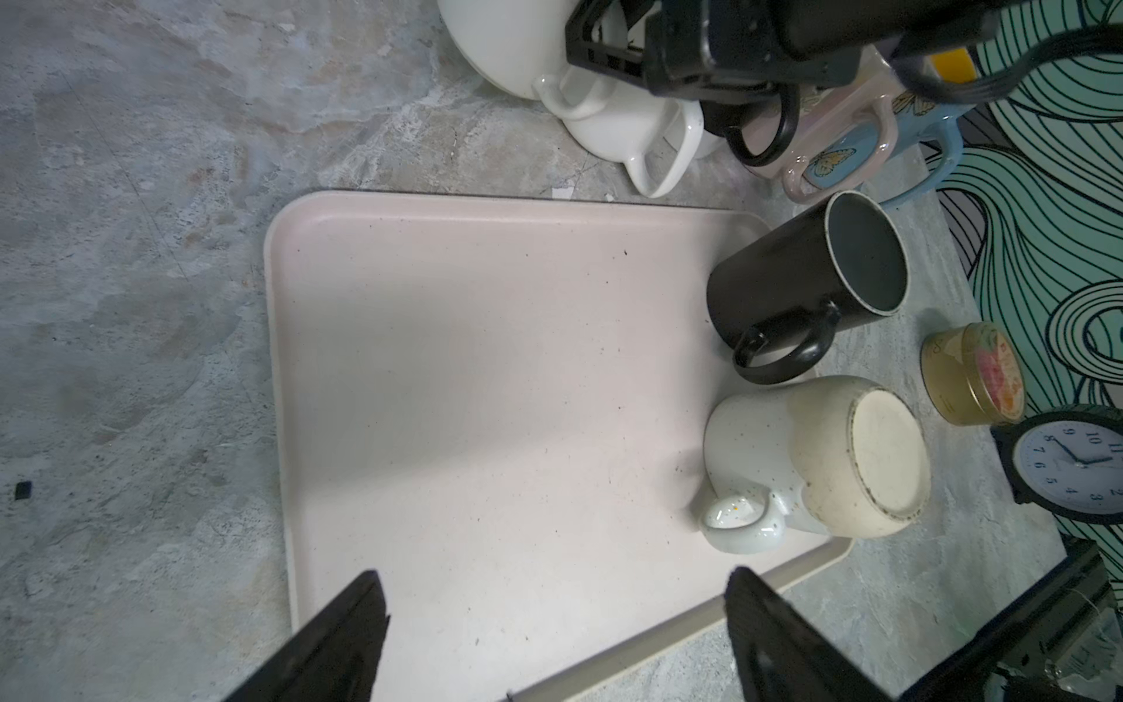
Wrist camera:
A hand reaching in from which edge of the photo is less likely to knock the black mug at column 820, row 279, right or left?
Answer: left
If I add a logo on one half, which half makes it overlap the black mug, left or right?
Answer: right
